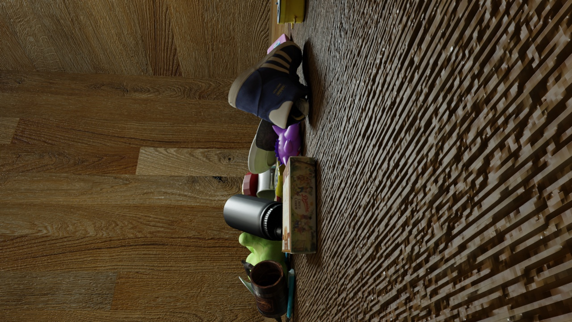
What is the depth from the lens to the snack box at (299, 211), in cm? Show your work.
Edges: (299, 156), (299, 253)
True span across the view ≈ 16.0 cm
Span in the image = 253 − 156 = 97 px
Focal length ≈ 410 px
Depth = focal length × true span / span in the image = 410 × 16.0 / 97 = 67.6 cm
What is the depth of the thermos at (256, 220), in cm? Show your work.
Edges: (223, 210), (282, 222)
True span across the view ≈ 13.7 cm
Span in the image = √((282 − 223)² + (222 − 210)²) = 60 px
Depth = focal length × true span / span in the image = 410 × 13.7 / 60 = 93.6 cm
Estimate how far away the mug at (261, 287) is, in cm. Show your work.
Edges: (266, 260), (266, 317)
True span across the view ≈ 12.8 cm
Span in the image = 317 − 260 = 57 px
Depth = focal length × true span / span in the image = 410 × 12.8 / 57 = 92.1 cm
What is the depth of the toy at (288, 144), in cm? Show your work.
Edges: (284, 128), (284, 165)
True span across the view ≈ 7.2 cm
Span in the image = 165 − 128 = 37 px
Depth = focal length × true span / span in the image = 410 × 7.2 / 37 = 79.8 cm
